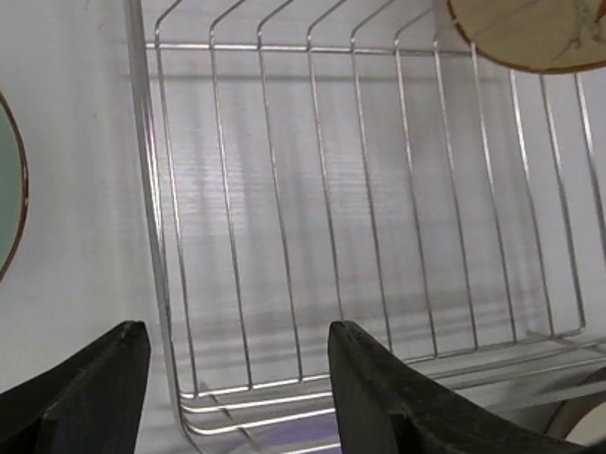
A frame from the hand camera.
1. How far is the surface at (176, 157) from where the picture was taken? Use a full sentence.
The image puts the surface at (176, 157) at a depth of 337 millimeters.
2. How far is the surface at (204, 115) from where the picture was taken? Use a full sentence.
The image puts the surface at (204, 115) at a depth of 348 millimeters.
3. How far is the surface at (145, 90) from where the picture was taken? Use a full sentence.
The image puts the surface at (145, 90) at a depth of 337 millimeters.
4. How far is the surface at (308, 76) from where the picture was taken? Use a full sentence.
The image puts the surface at (308, 76) at a depth of 379 millimeters.
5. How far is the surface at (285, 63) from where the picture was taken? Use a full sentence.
The image puts the surface at (285, 63) at a depth of 375 millimeters.
